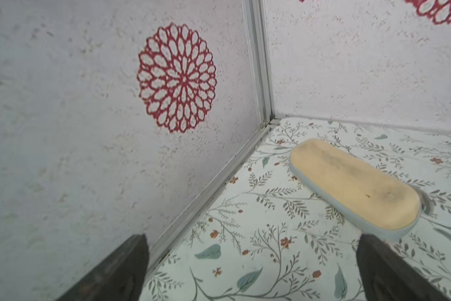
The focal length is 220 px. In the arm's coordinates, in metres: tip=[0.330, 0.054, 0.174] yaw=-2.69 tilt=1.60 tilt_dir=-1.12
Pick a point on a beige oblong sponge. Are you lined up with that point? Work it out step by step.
Beige oblong sponge: pixel (354, 187)
Spot straight below the gripper: below the image
Error right in the image: about 0.112 m
Error up in the image: about 0.153 m
Image right, in the arm's axes = (cos(yaw), sin(yaw)) = (cos(-2.69), sin(-2.69)) = (-0.900, -0.436)
Image up, in the arm's axes = (-sin(yaw), cos(yaw)) = (0.436, -0.900)
Move = error right * image right + error up * image up = 0.112 * (-0.900, -0.436) + 0.153 * (0.436, -0.900) = (-0.034, -0.187) m
Target = tip + move = (0.330, 0.054) + (-0.034, -0.187) = (0.296, -0.133) m
Length of the move = sqrt((-0.034)^2 + (-0.187)^2) = 0.190 m
Lined up (within 0.02 m)? 0.190 >= 0.02, so no
